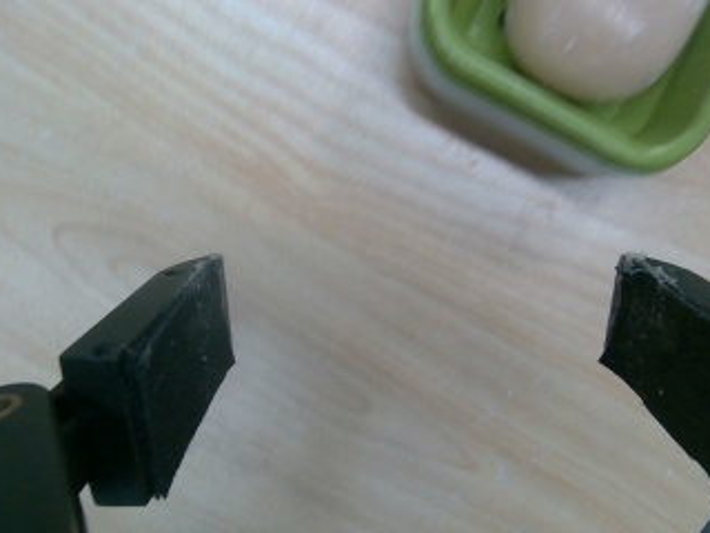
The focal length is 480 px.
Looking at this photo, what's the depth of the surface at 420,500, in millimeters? Close to 187 mm.
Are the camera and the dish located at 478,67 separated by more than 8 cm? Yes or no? yes
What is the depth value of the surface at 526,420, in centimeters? It's 18.1 cm away.
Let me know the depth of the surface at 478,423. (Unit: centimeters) It's roughly 18.2 cm from the lens.
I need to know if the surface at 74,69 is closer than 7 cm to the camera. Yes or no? no
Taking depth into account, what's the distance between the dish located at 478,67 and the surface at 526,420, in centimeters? Estimated: 13.0 cm.
